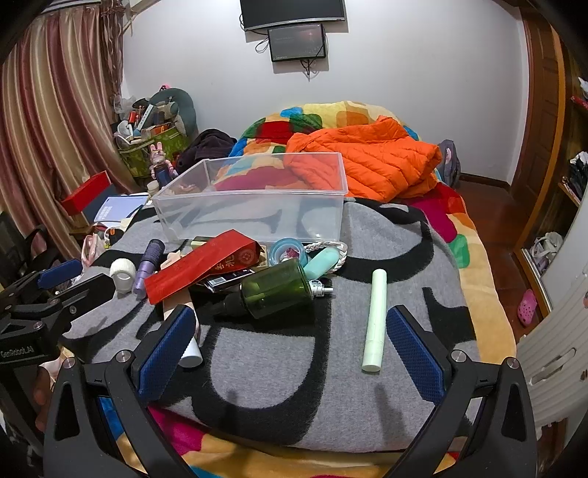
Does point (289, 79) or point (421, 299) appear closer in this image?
point (421, 299)

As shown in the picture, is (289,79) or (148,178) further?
(148,178)

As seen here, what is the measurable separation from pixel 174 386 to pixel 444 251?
335 millimetres

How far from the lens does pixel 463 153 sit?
1444mm

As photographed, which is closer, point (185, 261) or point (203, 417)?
point (203, 417)

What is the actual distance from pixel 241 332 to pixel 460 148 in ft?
7.099

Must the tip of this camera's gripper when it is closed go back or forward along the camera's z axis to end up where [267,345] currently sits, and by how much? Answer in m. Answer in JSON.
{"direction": "forward", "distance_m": 0.047}

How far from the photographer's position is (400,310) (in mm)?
96

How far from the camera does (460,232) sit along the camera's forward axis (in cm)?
44.2

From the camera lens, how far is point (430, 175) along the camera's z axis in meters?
0.559

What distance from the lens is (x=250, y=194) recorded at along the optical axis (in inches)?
9.83

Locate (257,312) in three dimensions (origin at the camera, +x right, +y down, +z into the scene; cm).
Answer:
(-2.5, 5.5, 17.9)

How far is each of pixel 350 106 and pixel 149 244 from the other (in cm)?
91.9

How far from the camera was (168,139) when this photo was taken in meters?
1.500

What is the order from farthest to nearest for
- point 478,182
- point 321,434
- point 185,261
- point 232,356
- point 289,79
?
point 478,182, point 289,79, point 185,261, point 232,356, point 321,434

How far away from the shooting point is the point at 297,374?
0.154 metres

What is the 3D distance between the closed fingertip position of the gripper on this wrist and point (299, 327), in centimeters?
7.1

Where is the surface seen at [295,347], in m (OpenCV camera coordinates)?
(0.005, 0.085, 0.174)

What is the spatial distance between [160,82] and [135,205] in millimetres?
1536

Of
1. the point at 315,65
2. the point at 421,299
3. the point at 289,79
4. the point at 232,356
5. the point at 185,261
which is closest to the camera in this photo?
the point at 232,356

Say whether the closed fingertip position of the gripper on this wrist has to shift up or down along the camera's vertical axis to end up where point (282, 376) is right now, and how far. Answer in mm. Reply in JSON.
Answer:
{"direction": "down", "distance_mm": 65}

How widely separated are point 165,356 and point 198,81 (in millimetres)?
2097

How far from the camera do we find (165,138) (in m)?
1.469

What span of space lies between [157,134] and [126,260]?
1706mm

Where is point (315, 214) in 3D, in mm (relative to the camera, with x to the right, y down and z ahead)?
(30, -34, 256)

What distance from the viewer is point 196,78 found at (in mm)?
1421

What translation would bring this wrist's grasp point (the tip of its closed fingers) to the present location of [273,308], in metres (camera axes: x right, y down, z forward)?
(-0.014, 0.015, 0.050)
